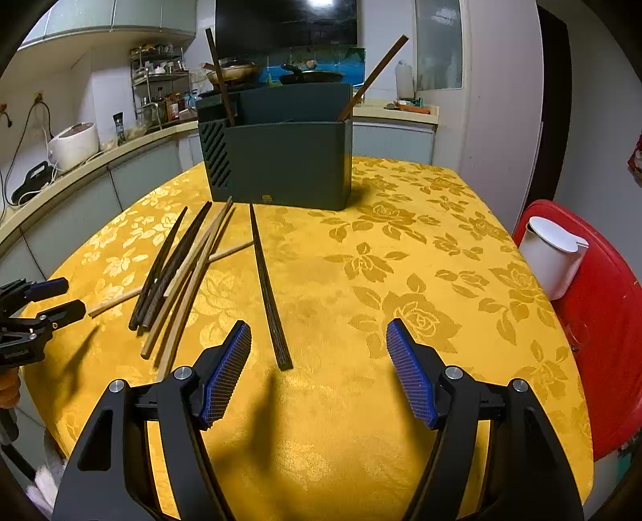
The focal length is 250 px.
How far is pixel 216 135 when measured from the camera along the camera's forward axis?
285 mm

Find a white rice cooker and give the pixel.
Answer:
(76, 144)

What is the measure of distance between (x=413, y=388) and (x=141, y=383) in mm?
168

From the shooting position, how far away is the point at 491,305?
0.569ft

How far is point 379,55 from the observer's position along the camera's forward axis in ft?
3.371

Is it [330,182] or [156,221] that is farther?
[156,221]

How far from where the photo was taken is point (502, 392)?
2.48 inches

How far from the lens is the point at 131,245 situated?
0.266m

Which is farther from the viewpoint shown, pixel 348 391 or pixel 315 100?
pixel 315 100

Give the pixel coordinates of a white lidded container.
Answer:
(550, 257)

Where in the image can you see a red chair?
[602,321]

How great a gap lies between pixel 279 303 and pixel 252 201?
0.663ft

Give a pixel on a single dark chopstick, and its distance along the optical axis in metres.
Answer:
[267,289], 0.199 metres

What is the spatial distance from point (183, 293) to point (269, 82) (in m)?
1.550

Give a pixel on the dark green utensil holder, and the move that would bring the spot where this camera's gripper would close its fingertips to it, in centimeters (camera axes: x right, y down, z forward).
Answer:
(281,160), offset (-4.7, -16.3, 15.7)

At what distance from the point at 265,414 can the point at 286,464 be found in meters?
0.032

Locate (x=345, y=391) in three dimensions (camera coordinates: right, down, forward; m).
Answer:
(0.016, 0.075, 0.130)

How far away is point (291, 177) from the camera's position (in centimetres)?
29.7

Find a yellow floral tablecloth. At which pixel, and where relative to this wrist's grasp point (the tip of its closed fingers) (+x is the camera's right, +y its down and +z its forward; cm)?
[421,249], offset (10.6, -5.1, 11.1)

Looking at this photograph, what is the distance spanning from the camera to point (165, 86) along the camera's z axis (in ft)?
3.353

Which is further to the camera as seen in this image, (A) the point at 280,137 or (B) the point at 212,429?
(A) the point at 280,137

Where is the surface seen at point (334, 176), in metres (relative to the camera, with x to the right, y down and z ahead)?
(0.019, -0.103, 0.281)

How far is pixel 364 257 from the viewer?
0.757ft
